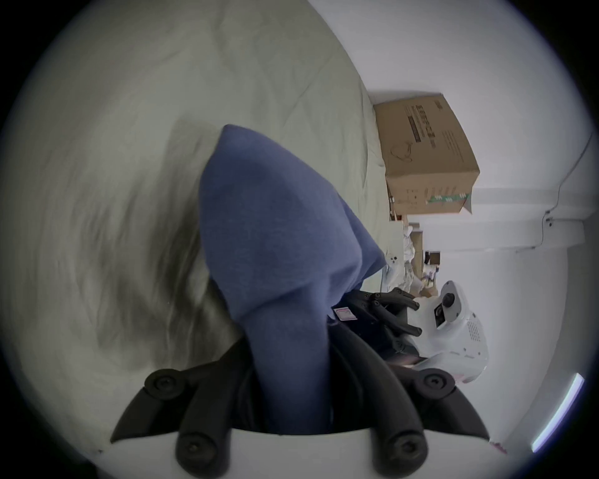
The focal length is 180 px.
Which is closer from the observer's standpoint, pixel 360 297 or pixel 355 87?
pixel 360 297

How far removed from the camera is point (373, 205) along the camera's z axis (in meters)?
0.41

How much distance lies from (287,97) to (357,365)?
0.21 m

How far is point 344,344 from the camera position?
6.8cm

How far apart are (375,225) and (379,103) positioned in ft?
3.26

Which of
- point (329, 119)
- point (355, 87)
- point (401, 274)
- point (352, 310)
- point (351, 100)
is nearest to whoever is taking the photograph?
point (352, 310)

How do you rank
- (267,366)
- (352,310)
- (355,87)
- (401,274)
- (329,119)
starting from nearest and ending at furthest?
(267,366)
(352,310)
(329,119)
(355,87)
(401,274)

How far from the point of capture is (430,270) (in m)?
2.26

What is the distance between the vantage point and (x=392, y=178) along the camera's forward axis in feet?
2.45

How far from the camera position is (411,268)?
93.8cm

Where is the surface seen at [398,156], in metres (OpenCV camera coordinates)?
(0.493, -0.415, 0.730)

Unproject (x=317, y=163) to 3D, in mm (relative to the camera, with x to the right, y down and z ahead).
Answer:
(20, -83, 180)

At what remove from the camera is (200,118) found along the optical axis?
0.242ft

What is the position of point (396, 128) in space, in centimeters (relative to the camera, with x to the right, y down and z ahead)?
(53.5, -61.2, 75.4)

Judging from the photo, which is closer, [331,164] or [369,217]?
[331,164]

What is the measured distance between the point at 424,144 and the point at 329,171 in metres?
0.84

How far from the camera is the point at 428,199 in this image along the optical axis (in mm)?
838

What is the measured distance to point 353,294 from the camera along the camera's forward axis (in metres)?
0.17

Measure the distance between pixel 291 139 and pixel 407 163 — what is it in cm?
81.5

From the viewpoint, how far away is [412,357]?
12.0cm

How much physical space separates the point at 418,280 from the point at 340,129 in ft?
5.58

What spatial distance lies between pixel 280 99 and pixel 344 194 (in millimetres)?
154
